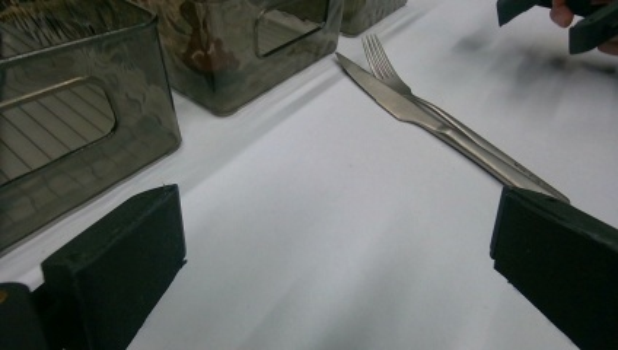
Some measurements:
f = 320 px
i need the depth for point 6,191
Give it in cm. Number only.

13

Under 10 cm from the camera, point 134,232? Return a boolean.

True

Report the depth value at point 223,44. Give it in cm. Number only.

19

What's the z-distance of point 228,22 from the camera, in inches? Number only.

7

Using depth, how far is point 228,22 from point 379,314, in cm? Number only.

17

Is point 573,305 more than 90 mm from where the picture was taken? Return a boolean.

False

